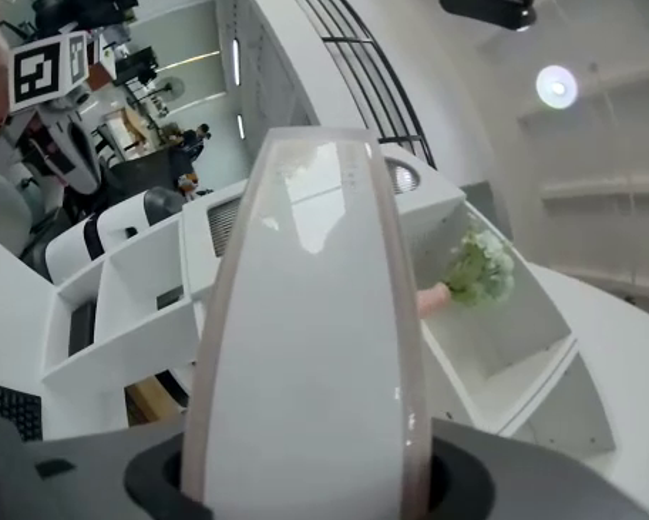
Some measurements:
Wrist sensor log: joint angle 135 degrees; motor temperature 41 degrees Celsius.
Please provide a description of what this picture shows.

A wide-angle, tilted view shows a large pale gripper part in front of white shelving units, with flowers on the right and a cluttered indoor workspace at the upper left.

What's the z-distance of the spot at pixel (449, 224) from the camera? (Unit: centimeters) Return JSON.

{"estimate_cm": 52.5}

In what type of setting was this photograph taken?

An indoor office or laboratory-like room

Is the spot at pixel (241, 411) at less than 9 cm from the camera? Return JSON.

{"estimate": true}

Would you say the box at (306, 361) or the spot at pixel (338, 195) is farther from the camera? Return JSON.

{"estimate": "spot at pixel (338, 195)"}

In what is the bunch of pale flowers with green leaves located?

In a white open compartment

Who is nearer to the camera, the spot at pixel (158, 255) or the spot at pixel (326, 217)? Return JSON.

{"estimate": "spot at pixel (326, 217)"}

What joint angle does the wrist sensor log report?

The reported joint angle is 135 degrees.

